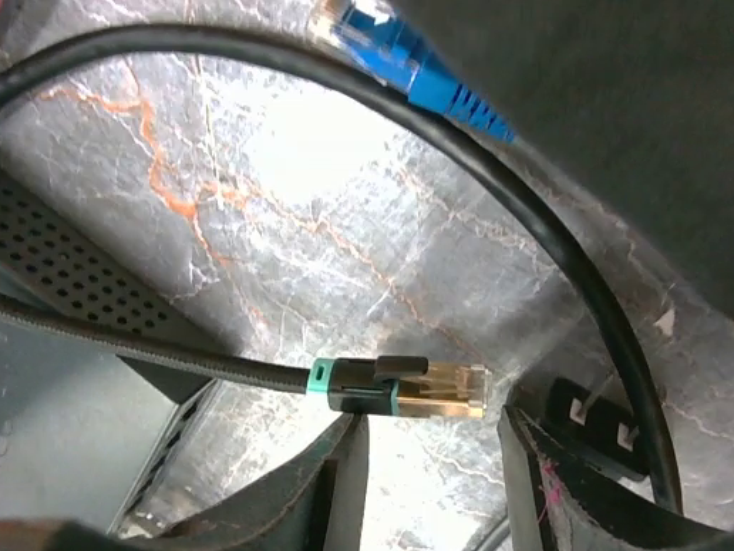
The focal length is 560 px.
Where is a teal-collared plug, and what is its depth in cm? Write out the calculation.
Pixel: (386, 386)
Edges: (307, 384), (487, 388)
Apparent size = sqrt((487 - 307)^2 + (388 - 384)^2) = 180 px
Real size: about 4.2 cm
Depth = focal length * real size / apparent size = 560 * 4.2 / 180 = 13.1 cm
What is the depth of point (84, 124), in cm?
14.9
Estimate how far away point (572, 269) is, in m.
0.121
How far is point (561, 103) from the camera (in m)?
0.100
